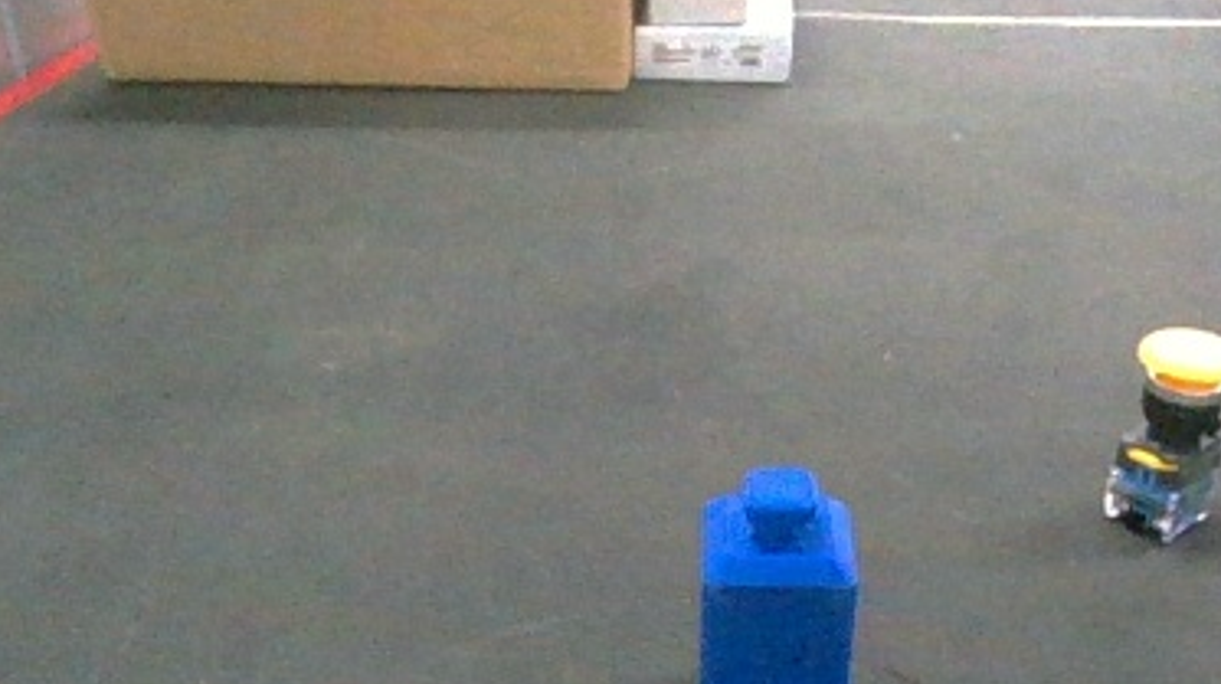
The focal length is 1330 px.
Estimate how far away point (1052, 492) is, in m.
0.57
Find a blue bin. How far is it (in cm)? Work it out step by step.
Position in the image: (780, 538)
Opposite edges: (700, 614), (851, 616)
Apparent span = √((851 - 700)² + (616 - 614)²) = 151 px
Actual span ≈ 4.5 cm
Depth = focal length · actual span / apparent span = 1330 · 4.5 / 151 = 39.6 cm
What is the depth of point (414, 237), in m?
0.84
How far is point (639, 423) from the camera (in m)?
0.62
